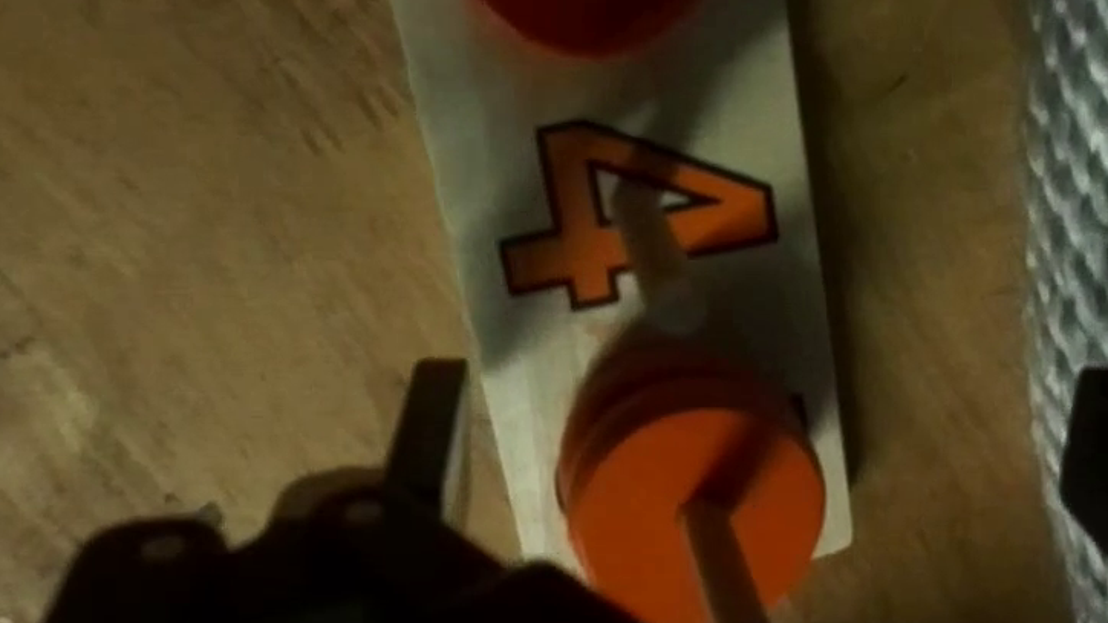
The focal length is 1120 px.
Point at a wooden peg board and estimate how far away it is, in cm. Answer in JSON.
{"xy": [527, 112], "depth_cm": 15.4}
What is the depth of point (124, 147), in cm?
16.3
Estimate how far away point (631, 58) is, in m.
0.153
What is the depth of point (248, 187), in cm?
16.6
